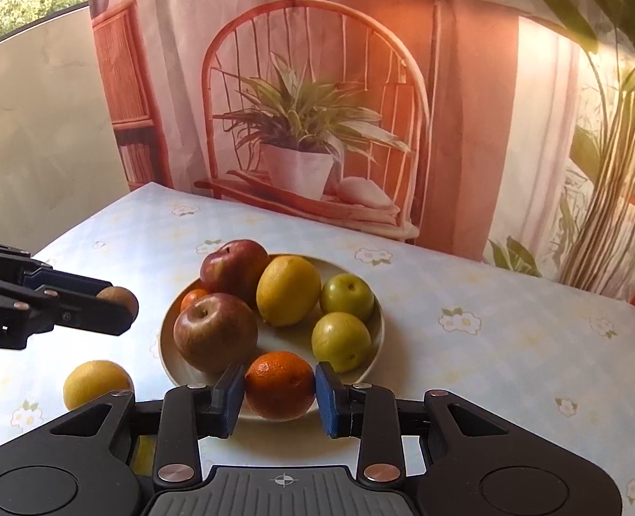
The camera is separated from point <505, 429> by 6.9 centimetres.
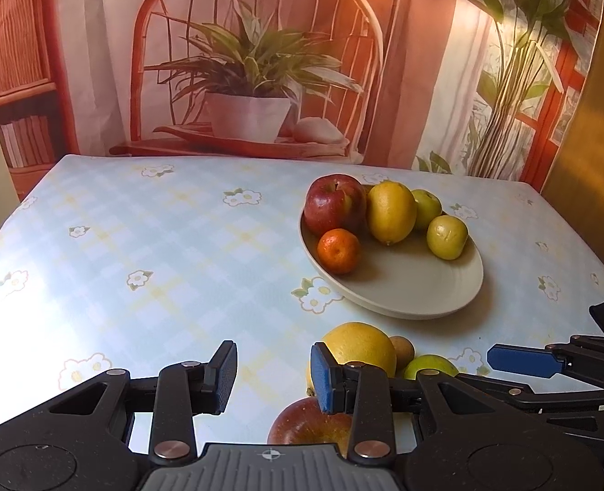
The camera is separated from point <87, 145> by 52.0 centimetres.
